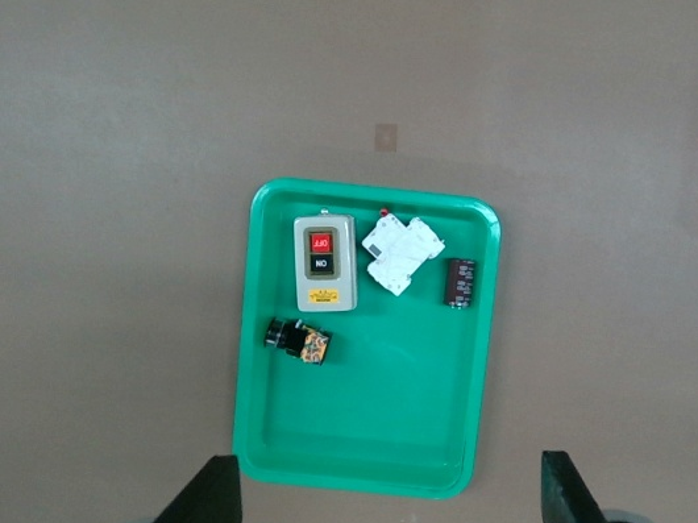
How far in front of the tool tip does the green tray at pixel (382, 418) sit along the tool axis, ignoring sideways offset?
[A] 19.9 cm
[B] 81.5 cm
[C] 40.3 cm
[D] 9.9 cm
[C]
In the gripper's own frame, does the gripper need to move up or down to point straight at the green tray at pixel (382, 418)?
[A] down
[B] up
[A]
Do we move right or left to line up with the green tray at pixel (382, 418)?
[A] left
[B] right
[A]
